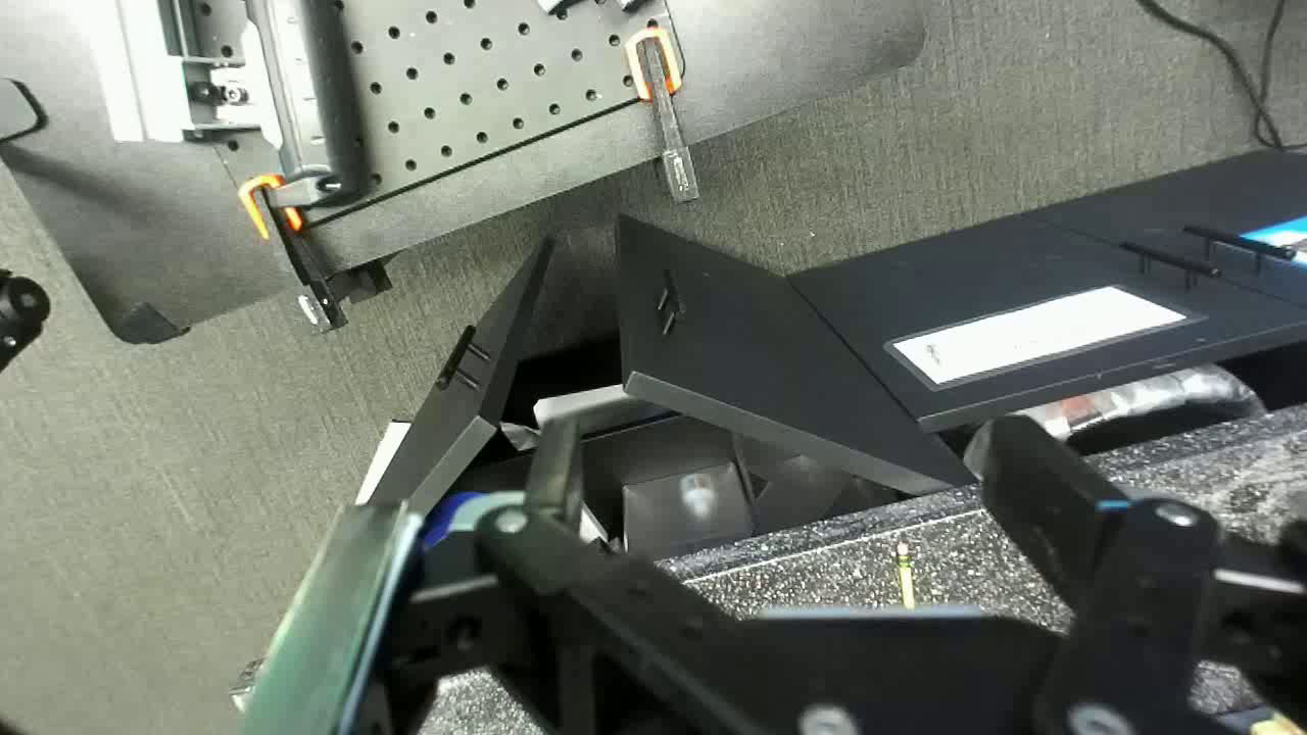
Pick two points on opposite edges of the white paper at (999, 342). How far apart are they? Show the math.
Physical span ~ 26.9 cm
Endpoints: (912, 366), (1151, 301)
Apparent span = sqrt((1151 - 912)**2 + (366 - 301)**2) = 248 px
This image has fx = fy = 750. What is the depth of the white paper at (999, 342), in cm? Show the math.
Depth = focal length * physical span / apparent span = 750 * 26.9 / 248 = 81.4 cm
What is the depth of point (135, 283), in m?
0.530
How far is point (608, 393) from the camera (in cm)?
134.1
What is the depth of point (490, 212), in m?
0.525
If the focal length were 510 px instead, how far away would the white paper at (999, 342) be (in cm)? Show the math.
Depth = focal length * physical span / apparent span = 510 * 26.9 / 248 = 55.3 cm
